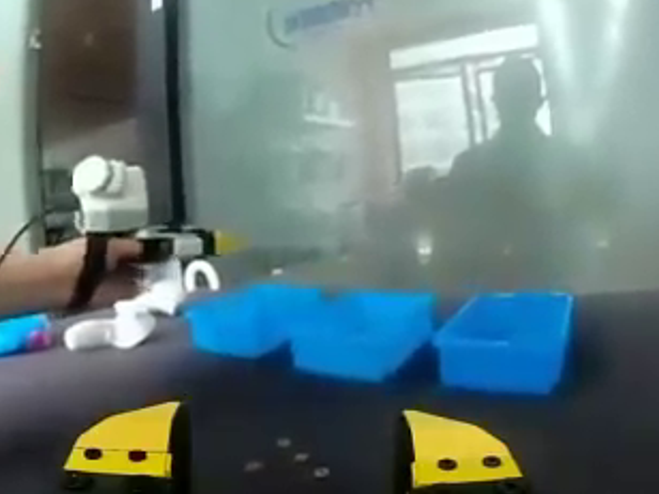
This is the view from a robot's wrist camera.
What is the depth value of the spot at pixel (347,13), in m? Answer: 0.75 metres
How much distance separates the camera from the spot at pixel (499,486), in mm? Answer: 71 millimetres
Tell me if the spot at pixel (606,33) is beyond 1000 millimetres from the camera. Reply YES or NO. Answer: NO
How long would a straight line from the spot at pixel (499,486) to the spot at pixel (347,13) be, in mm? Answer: 819 millimetres
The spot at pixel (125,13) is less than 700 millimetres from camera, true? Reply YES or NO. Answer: NO
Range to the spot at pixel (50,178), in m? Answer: 1.54 metres
